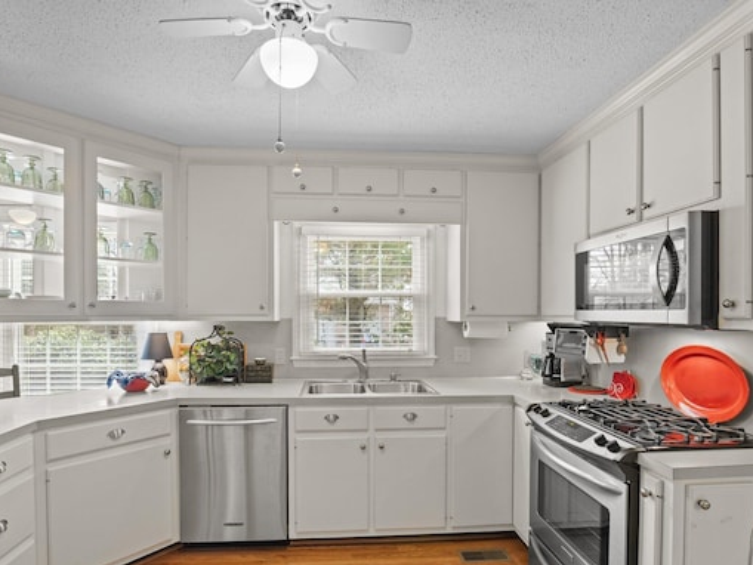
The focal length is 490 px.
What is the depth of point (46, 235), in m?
2.54
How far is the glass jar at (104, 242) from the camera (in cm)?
275.0
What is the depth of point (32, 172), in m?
2.49
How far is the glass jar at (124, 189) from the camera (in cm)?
285.7
